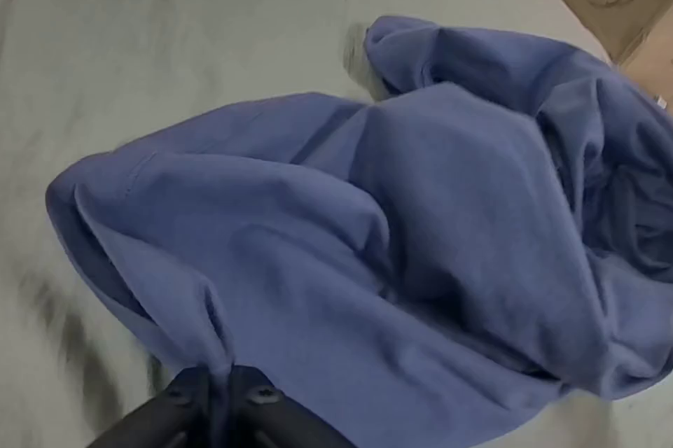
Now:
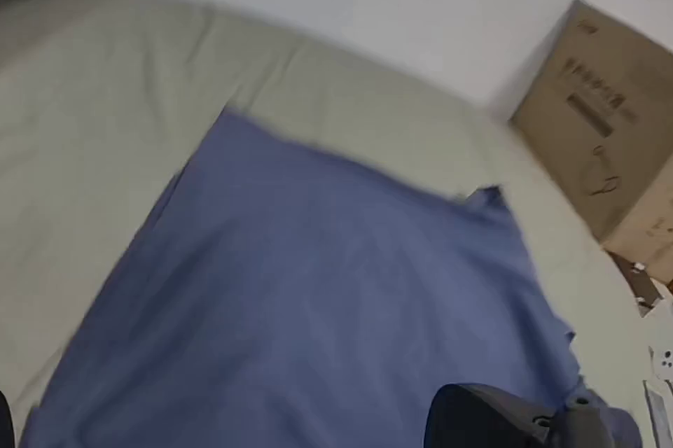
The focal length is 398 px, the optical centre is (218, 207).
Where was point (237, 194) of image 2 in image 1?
out of view
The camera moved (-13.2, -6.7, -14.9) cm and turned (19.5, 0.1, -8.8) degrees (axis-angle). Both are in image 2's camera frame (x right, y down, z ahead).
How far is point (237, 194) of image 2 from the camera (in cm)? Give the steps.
In image 1: out of view, so can't triangulate
Estimated depth ≈ 42.1 cm
